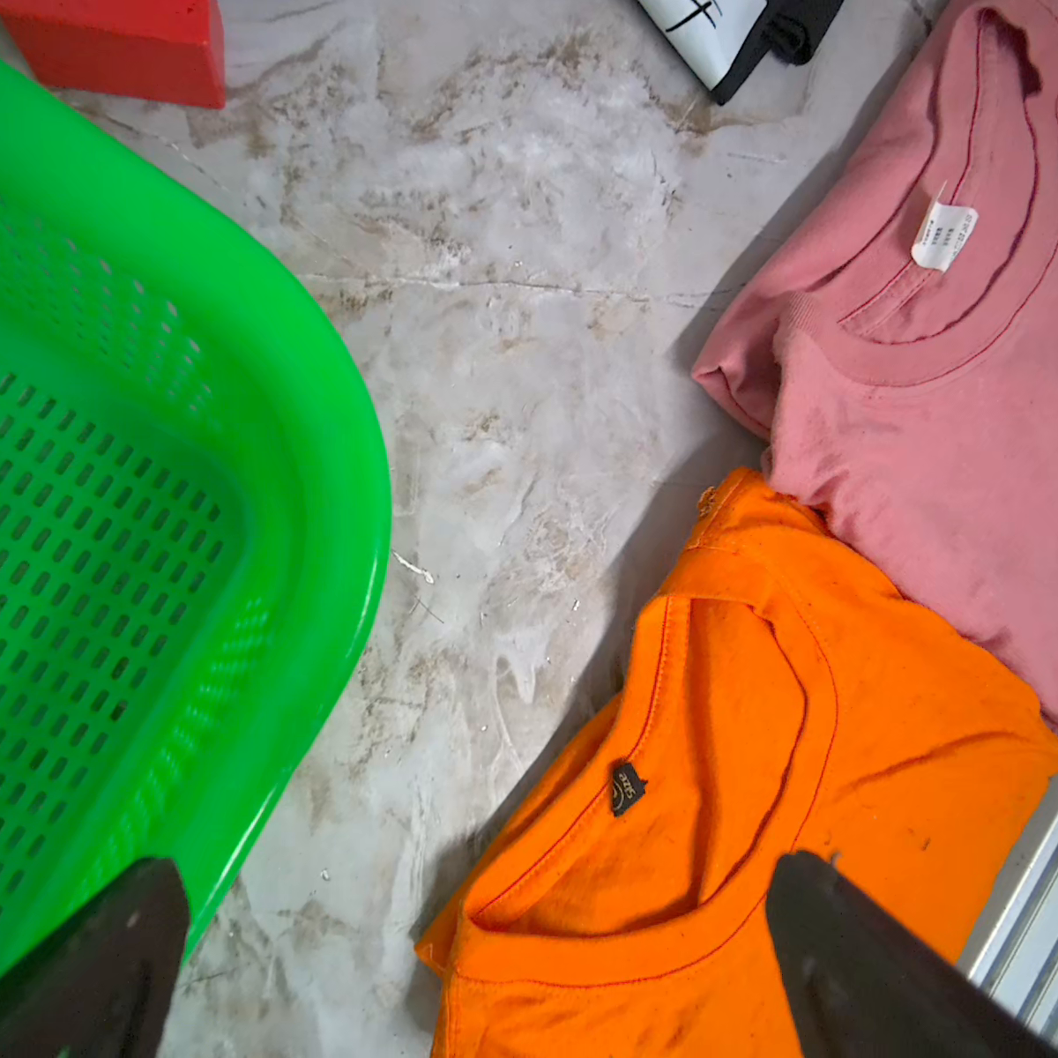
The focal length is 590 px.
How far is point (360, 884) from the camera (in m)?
0.218
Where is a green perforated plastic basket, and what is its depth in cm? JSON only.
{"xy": [19, 512], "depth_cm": 19.1}
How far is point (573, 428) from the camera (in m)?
0.238
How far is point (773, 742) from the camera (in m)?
0.237
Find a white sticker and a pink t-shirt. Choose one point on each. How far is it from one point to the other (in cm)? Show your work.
White sticker: at (948, 222), depth ≈ 24.9 cm
Pink t-shirt: at (995, 420), depth ≈ 26.3 cm
Gap in the image plane ≈ 8.2 cm
Depth gap = 26.3 - 24.9 = 1.4 cm
Straight-line distance = sqrt(gap in the image plane^2 + depth gap^2) = sqrt(8.2^2 + 1.4^2) = 8.3 cm
